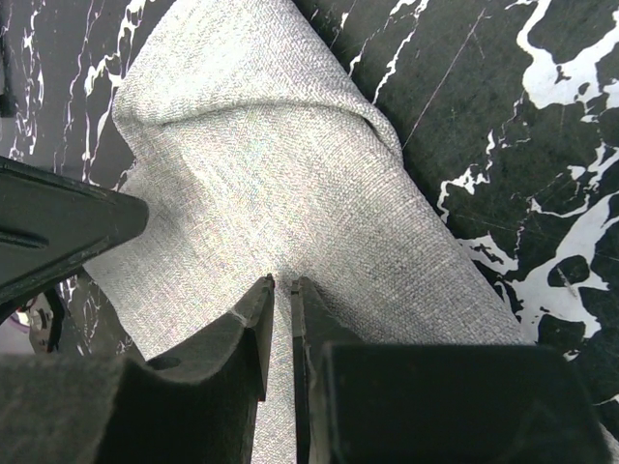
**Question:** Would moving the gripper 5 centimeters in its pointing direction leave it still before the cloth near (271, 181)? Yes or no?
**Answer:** No.

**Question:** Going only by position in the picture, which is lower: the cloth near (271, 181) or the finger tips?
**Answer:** The finger tips.

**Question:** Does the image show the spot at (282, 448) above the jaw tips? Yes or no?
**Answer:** No.

